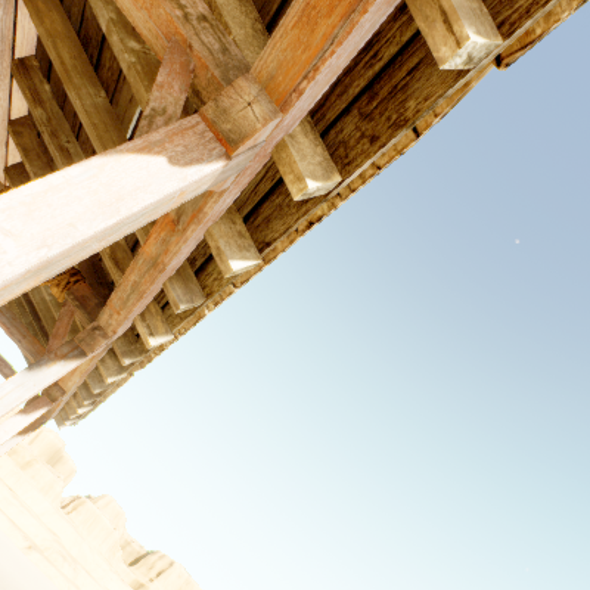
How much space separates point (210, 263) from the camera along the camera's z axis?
2777 millimetres

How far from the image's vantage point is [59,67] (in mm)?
3032

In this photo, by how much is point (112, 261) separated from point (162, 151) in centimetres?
224

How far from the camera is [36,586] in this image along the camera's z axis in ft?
142

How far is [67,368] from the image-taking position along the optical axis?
349 centimetres

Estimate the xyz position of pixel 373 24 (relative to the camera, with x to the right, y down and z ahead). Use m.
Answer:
(0.22, -0.74, 1.34)

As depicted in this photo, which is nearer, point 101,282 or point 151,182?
point 151,182

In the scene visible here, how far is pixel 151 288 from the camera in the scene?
9.06 feet

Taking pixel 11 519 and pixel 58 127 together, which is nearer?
pixel 58 127

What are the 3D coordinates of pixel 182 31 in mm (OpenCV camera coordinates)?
(-363, -855, 1622)

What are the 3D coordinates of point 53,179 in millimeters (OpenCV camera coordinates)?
(-595, -283, 1228)

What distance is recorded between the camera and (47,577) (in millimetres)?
76287

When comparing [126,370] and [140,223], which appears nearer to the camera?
[140,223]

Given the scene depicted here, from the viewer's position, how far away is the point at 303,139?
1804mm

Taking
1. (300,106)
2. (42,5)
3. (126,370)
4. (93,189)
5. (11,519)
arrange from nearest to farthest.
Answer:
(93,189)
(300,106)
(42,5)
(126,370)
(11,519)

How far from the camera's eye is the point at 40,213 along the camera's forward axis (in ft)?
3.88

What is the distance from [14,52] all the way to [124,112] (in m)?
1.28

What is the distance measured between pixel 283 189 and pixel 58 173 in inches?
40.9

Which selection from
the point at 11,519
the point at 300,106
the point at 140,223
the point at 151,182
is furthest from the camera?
the point at 11,519

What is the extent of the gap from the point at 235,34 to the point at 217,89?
302mm

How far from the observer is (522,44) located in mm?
1281

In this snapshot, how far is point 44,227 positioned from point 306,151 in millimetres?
963

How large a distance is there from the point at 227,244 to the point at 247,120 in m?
0.87
